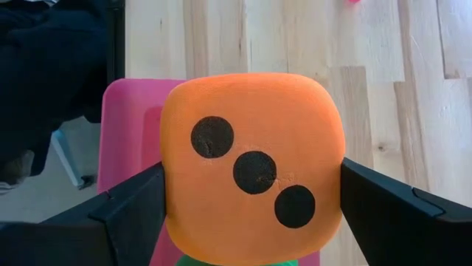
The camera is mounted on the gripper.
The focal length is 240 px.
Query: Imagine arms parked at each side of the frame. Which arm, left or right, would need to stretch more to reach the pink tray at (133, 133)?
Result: Right.
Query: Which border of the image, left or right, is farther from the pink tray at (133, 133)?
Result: Right.
